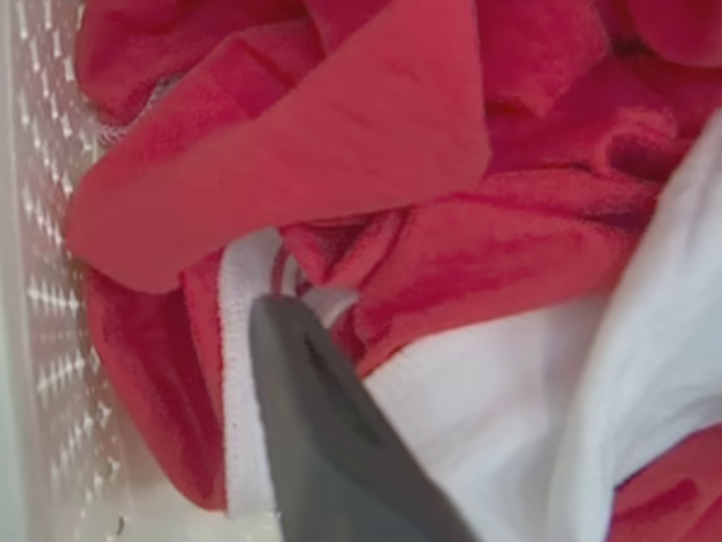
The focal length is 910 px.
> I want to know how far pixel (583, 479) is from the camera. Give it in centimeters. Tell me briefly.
In this image, the depth of pixel (583, 479) is roughly 14 cm.
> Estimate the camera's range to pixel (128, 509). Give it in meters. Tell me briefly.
Measured from the camera, pixel (128, 509) is 0.17 m away.
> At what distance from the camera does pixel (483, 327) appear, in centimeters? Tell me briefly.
Relative to the camera, pixel (483, 327) sits at a depth of 14 cm.
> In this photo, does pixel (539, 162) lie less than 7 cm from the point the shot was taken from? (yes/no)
No.
